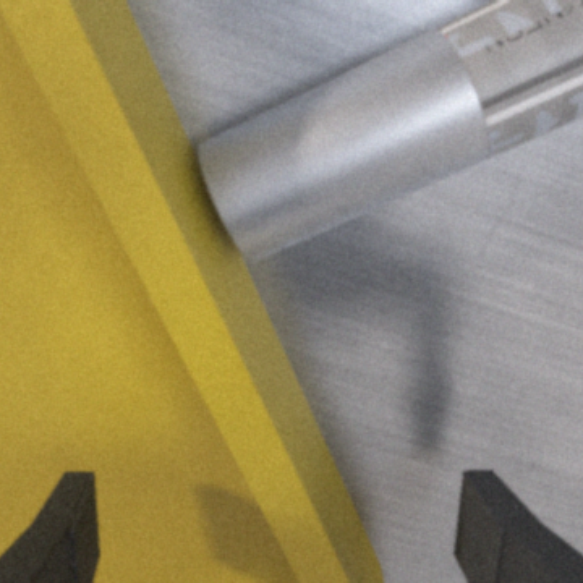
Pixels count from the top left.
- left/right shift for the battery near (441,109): 2.0 centimetres to the right
